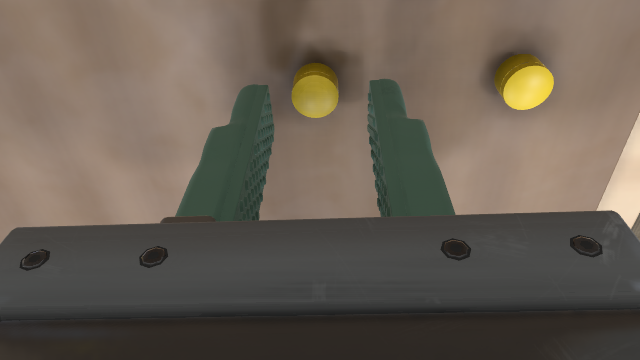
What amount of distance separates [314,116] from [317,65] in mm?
20

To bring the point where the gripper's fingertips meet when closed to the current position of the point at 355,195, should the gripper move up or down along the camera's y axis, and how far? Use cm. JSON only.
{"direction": "down", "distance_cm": 3.5}

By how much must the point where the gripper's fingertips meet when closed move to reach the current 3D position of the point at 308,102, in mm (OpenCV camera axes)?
(-4, -2, 5)

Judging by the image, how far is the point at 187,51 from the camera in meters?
0.170

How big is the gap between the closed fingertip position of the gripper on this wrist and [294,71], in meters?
0.022

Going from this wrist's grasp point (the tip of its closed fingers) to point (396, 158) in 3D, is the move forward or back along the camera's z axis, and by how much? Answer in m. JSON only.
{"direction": "back", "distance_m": 0.047}

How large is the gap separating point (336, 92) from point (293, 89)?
0.016m

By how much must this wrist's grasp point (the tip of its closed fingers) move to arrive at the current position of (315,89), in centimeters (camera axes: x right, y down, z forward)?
(-0.2, -0.7, 0.2)

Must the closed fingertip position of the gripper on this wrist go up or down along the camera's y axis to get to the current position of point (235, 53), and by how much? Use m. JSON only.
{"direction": "up", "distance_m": 0.022}

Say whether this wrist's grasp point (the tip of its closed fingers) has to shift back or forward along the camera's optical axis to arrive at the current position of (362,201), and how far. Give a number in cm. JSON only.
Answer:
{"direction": "forward", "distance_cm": 5.3}

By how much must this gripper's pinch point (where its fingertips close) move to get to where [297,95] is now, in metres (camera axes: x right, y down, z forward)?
(-0.009, -0.005, 0.004)

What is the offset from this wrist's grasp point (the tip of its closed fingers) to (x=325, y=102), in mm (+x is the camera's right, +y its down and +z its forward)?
(2, -2, 5)

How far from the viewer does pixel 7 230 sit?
0.760 ft

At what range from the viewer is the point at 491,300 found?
0.208ft

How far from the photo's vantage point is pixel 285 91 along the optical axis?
179mm

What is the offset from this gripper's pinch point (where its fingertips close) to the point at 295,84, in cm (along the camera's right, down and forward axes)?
(-0.9, -0.9, 0.3)

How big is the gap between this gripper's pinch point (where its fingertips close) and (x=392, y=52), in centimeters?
3.6

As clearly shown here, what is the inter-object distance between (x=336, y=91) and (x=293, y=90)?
0.64 inches

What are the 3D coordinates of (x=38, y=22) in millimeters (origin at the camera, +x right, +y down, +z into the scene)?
(-105, -59, 164)

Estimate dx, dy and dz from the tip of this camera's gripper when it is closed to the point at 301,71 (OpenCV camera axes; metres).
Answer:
(-0.007, -0.015, 0.007)
